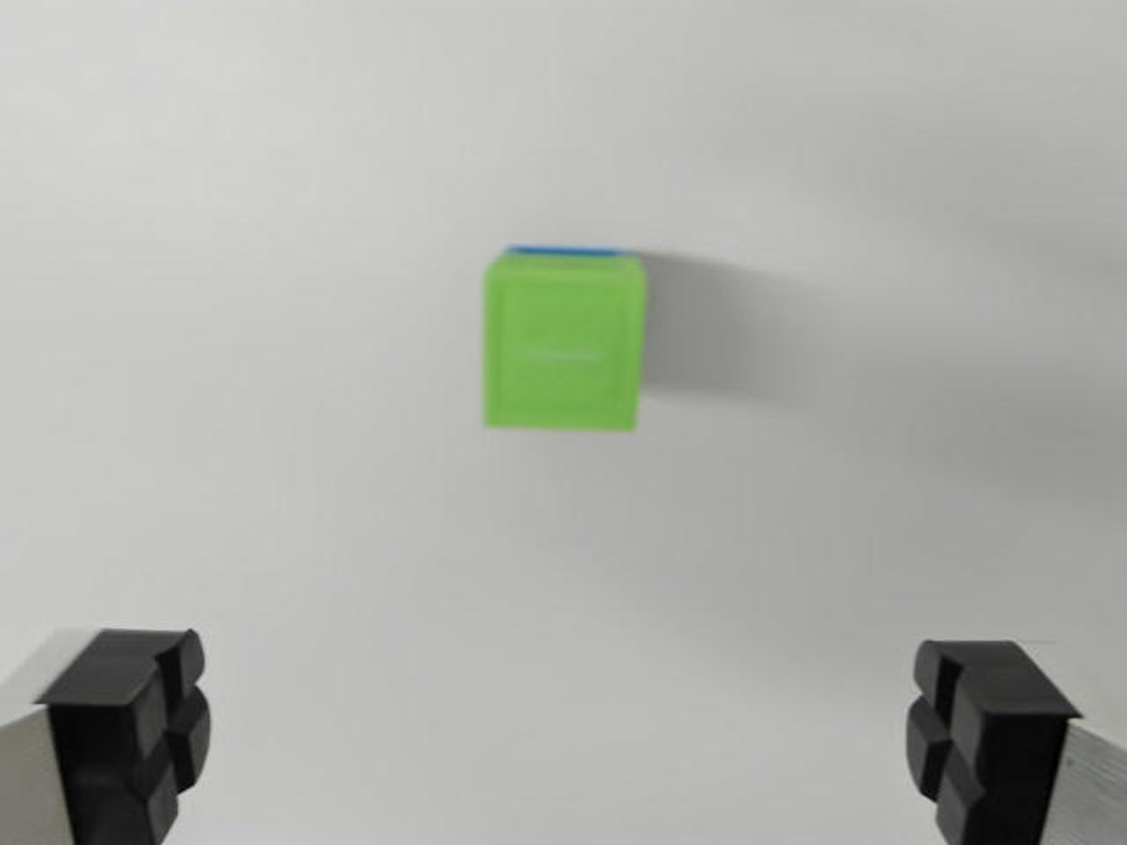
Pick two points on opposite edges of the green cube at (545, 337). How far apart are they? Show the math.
True span ≈ 5.3 cm
Edges: (485, 336), (642, 341)
Span in pixels = √((642 - 485)² + (341 - 336)²) = 157 px
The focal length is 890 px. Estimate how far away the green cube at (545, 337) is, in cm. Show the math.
Depth = focal length × true span / span in pixels = 890 × 5.3 / 157 = 30.0 cm
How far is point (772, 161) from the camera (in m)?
0.381
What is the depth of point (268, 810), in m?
0.475
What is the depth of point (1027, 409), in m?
0.411
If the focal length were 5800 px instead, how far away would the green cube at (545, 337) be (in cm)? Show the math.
Depth = focal length × true span / span in pixels = 5800 × 5.3 / 157 = 195.8 cm
